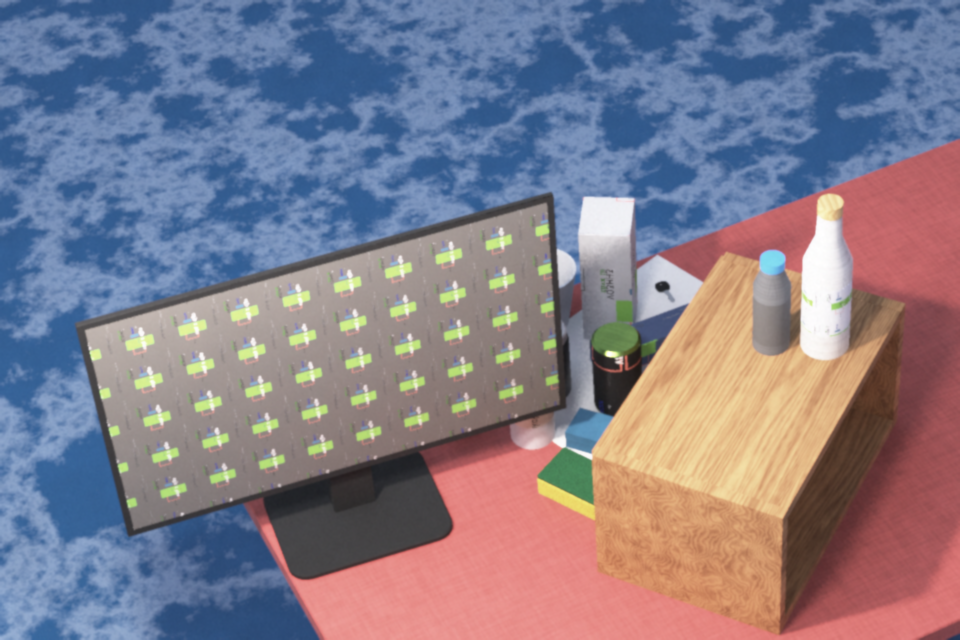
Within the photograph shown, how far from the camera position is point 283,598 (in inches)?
151.81

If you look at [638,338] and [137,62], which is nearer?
[638,338]

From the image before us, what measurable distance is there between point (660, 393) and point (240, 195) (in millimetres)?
1824

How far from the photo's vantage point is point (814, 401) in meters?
2.92

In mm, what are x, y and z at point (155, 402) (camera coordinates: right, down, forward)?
(-389, 99, 2871)

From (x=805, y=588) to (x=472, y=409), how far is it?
0.48 meters

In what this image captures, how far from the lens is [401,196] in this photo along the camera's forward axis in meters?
4.57

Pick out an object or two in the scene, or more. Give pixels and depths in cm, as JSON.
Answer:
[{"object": "bottle", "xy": [771, 306], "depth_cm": 292.5}, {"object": "box", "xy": [607, 262], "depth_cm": 323.0}]

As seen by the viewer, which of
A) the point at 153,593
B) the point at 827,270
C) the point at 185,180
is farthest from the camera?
the point at 185,180

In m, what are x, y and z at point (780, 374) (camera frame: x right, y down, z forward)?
(0.371, 0.067, 2.957)

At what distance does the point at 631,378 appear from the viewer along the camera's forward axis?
124.78 inches

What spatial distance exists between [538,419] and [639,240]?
4.369 feet

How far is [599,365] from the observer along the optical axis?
3160mm

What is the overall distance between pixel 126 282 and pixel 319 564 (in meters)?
1.51

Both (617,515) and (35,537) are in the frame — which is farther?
(35,537)

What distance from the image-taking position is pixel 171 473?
2.96 meters

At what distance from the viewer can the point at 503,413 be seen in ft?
10.12

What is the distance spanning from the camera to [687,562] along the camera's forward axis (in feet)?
9.59
